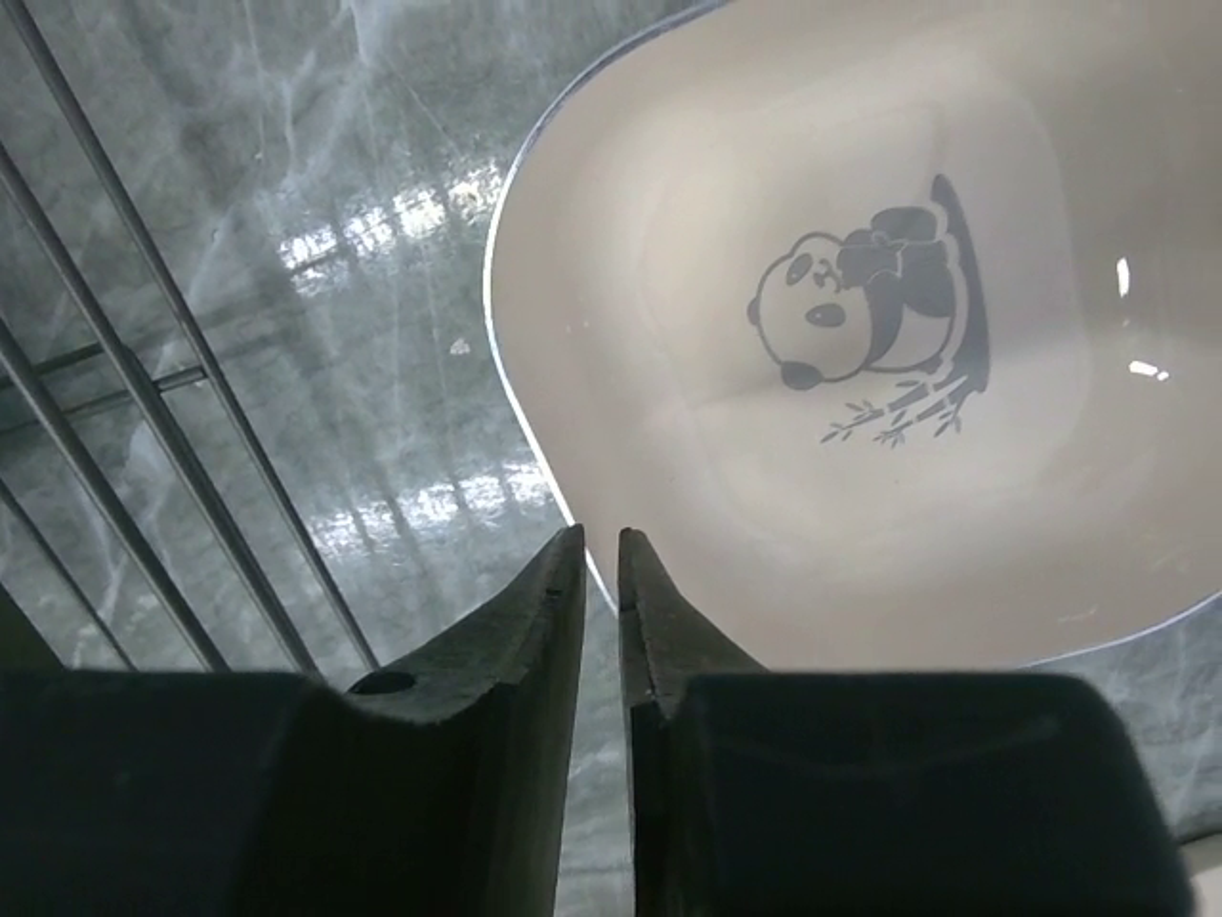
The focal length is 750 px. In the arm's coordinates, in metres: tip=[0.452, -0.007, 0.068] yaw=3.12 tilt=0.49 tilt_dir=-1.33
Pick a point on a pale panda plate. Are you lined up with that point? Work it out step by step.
Pale panda plate: pixel (854, 300)
Going straight down, the gripper lands at: (627, 466)
Error right in the image ~ 0.049 m
Error up in the image ~ 0.042 m
Image right, in the arm's axes = (cos(yaw), sin(yaw)) = (cos(3.12), sin(3.12)) = (-1.000, 0.022)
Image up, in the arm's axes = (-sin(yaw), cos(yaw)) = (-0.022, -1.000)
Move = error right * image right + error up * image up = 0.049 * (-1.000, 0.022) + 0.042 * (-0.022, -1.000) = (-0.050, -0.041) m
New position = tip + move = (0.452, -0.007) + (-0.050, -0.041) = (0.402, -0.048) m
Distance to move = sqrt((-0.050)**2 + (-0.041)**2) = 0.065 m
Lined up (within 0.02 m)? 0.065 >= 0.02, so no
